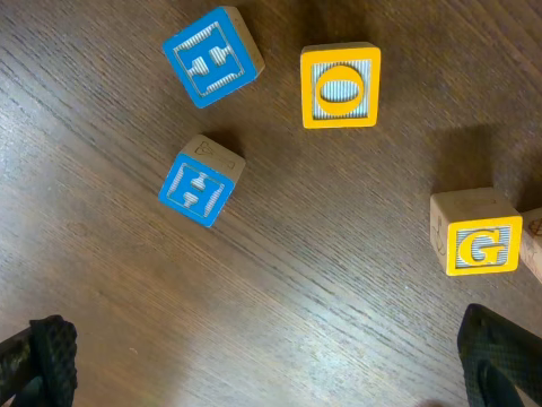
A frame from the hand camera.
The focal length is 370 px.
the cube at pixel 339,66 width across: 1.2 in.
closer to camera (the cube at pixel 339,66 vs the block at pixel 474,216): The cube.
